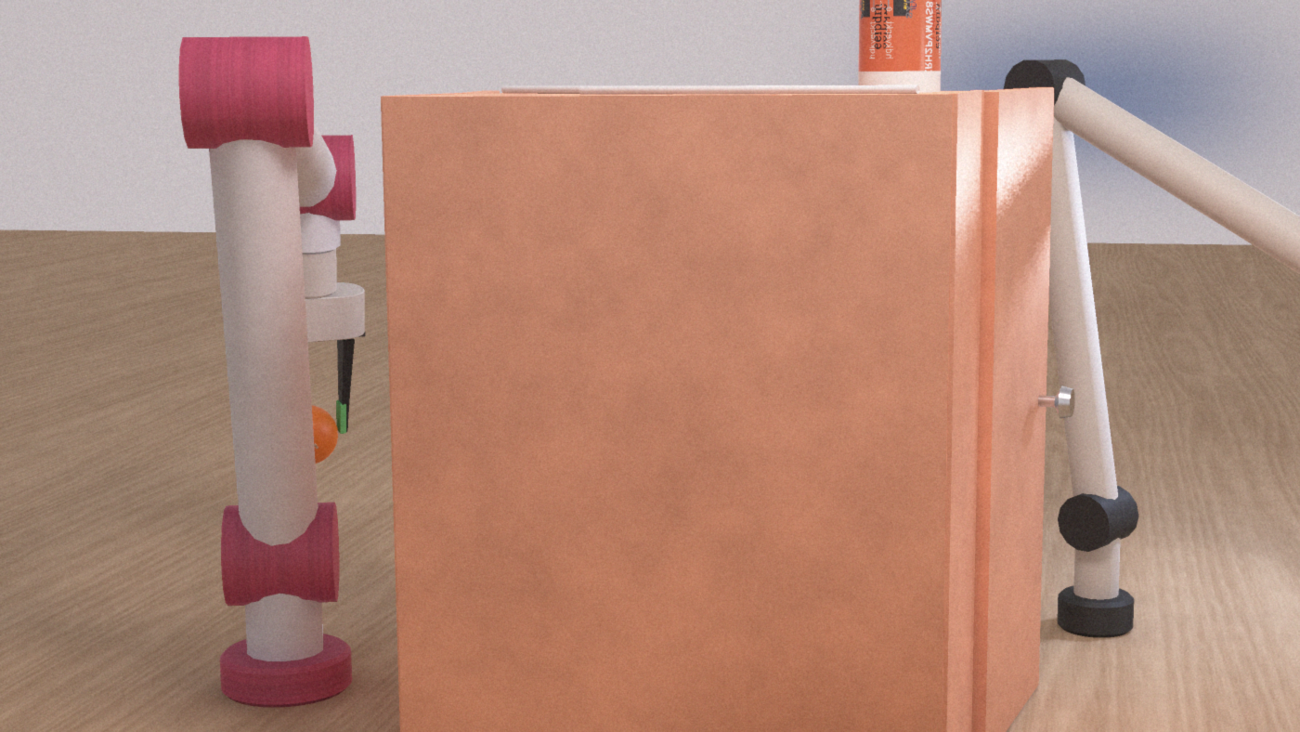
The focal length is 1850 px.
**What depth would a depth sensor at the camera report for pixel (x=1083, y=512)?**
It's 1.78m away.

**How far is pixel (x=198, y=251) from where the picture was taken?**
Maybe 5.75m.

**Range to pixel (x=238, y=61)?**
Approximately 1.43m.

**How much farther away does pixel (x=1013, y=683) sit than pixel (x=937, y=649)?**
Around 0.26m, I think.

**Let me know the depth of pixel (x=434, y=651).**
Maybe 1.39m.

